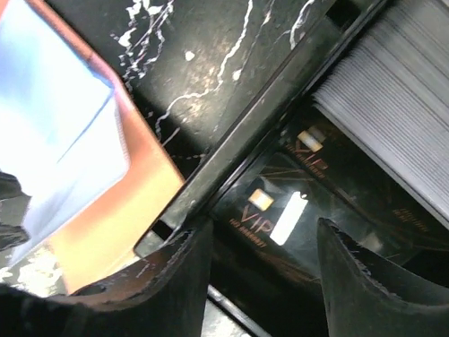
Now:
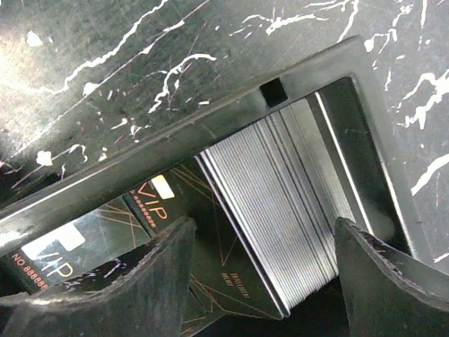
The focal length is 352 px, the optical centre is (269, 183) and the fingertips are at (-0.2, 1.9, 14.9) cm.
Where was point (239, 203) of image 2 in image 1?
[377, 137]
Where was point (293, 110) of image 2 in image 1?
[406, 13]
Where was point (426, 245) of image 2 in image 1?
out of view
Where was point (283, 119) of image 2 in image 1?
[397, 28]
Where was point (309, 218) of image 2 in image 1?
out of view
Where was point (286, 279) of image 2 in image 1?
out of view
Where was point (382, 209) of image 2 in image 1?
out of view
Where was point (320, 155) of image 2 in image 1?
out of view
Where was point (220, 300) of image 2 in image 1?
[405, 235]
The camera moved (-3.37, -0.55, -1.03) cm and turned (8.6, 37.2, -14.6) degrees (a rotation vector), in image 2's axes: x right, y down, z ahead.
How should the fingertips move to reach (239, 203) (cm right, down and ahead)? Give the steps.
In image 1: (377, 137)
Lens distortion: small
With the camera's turn undone = (377, 137) rotated by (-8.6, -37.2, 14.6) degrees = (143, 190)
Parallax in x = 143 - 239 = -96 px
Pixels from centre = 143 - 269 = -126 px
Depth = (focal length * move right - pixels from centre * move ahead) / parallax = (352 * (-3.37) - (-126) * (-1.03)) / (-96) = (-1186.24 - 129.78) / (-96) = -1316.02 / (-96) = 13.7 cm
Right of the camera = (x - centre x) * depth / focal length = (239 - 269) * 13.7 / 352 = -1.2 cm
Down from the camera = (y - centre y) * depth / focal length = (203 - 183) * 13.7 / 352 = 0.8 cm
From the fingertips = (right, down, depth) - fingertips = (-1.2, 0.8, 13.7) - (-0.2, 1.9, 14.9) = (-1.0, -1.1, -1.2) cm
Between the fingers? maybe
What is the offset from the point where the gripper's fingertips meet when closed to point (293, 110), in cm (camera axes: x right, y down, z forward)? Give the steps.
In image 1: (406, 13)
Lens distortion: small
With the camera's turn undone = (406, 13) rotated by (-8.6, -37.2, 14.6) degrees = (198, 90)
Parallax in x = 198 - 293 = -95 px
Pixels from centre = 198 - 269 = -71 px
Depth = (focal length * move right - pixels from centre * move ahead) / parallax = (352 * (-3.37) - (-71) * (-1.03)) / (-95) = (-1186.24 - 73.13) / (-95) = -1259.37 / (-95) = 13.3 cm
Right of the camera = (x - centre x) * depth / focal length = (293 - 269) * 13.3 / 352 = 0.9 cm
Down from the camera = (y - centre y) * depth / focal length = (110 - 183) * 13.3 / 352 = -2.8 cm
From the fingertips = (right, down, depth) - fingertips = (0.9, -2.8, 13.3) - (-0.2, 1.9, 14.9) = (1.1, -4.7, -1.6) cm
Between the fingers? no
